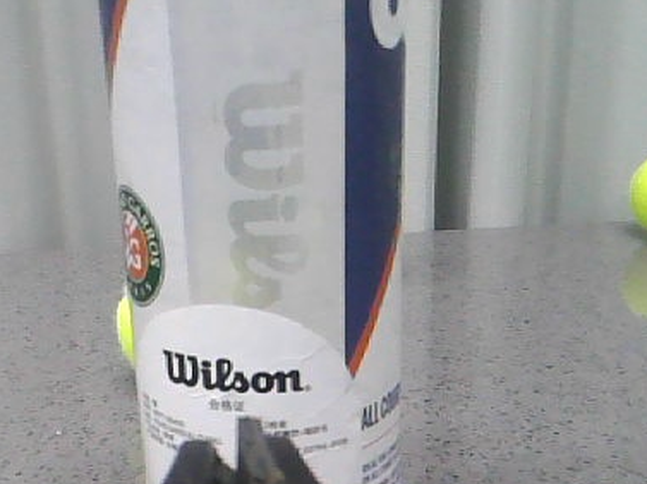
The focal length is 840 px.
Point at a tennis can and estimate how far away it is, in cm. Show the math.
Pixel: (265, 220)
Edges: (124, 246), (399, 246)
Apparent size = 399 − 124 = 275 px
Real size ≈ 6.8 cm
Distance = focal length × real size ÷ apparent size = 840 × 6.8 ÷ 275 = 20.8 cm
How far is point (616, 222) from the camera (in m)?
0.665
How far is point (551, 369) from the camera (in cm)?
40.4
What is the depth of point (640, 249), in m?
0.587
